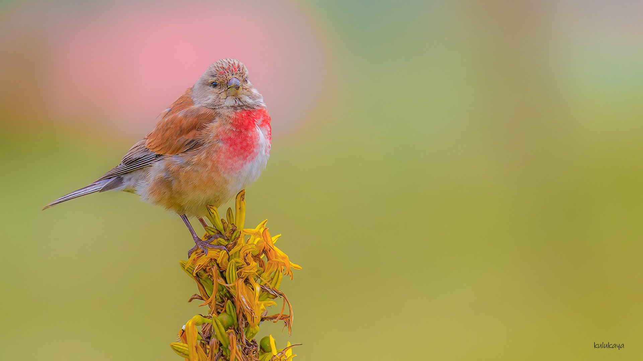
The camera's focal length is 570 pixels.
Query: is the flower stalk near [236, 291] further away than 600 mm from cam
Result: no
Query: is the bird near [197, 149] further away than 130 mm from cam
Result: yes
Query: is the surface at [252, 142] further away than 200 mm from cam
Result: yes
